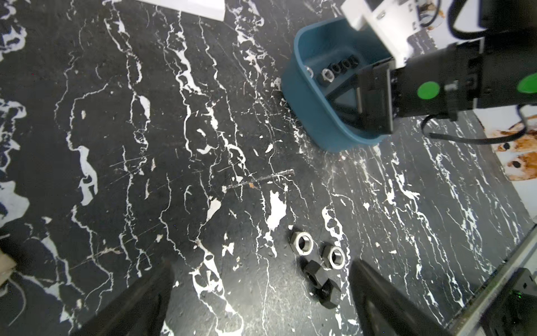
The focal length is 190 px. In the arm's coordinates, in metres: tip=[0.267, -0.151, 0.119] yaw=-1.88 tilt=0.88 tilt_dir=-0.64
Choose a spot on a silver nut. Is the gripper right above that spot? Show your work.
Silver nut: at (301, 242)
Spot straight below the gripper: (223, 253)
Gap right in the picture ≈ 0.091 m
Gap up in the picture ≈ 0.009 m
Picture right, in the arm's axes = (cos(yaw), sin(yaw)) = (cos(-1.88), sin(-1.88)) = (-0.304, -0.953)
Picture up, in the arm's axes = (-sin(yaw), cos(yaw)) = (0.953, -0.304)
Move = gap right × picture right + gap up × picture up = 0.091 × (-0.304, -0.953) + 0.009 × (0.953, -0.304) = (-0.019, -0.089) m
Goal = tip + move = (0.267, -0.151) + (-0.019, -0.089) = (0.248, -0.240) m
Distance to move = √((-0.019)² + (-0.089)²) = 0.091 m
Lined up (within 0.02 m)? 0.091 ≥ 0.02, so no
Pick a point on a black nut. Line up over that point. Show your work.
Black nut: at (317, 275)
Spot straight below the gripper: (223, 253)
Gap right in the picture ≈ 0.095 m
Gap up in the picture ≈ -0.021 m
Picture right, in the arm's axes = (cos(yaw), sin(yaw)) = (cos(-1.88), sin(-1.88)) = (-0.304, -0.953)
Picture up, in the arm's axes = (-sin(yaw), cos(yaw)) = (0.953, -0.304)
Move = gap right × picture right + gap up × picture up = 0.095 × (-0.304, -0.953) + (-0.021) × (0.953, -0.304) = (-0.049, -0.084) m
Goal = tip + move = (0.267, -0.151) + (-0.049, -0.084) = (0.218, -0.235) m
Distance to move = √((-0.049)² + (-0.084)²) = 0.097 m
Lined up to begin with (within 0.02 m)? 0.097 ≥ 0.02, so no
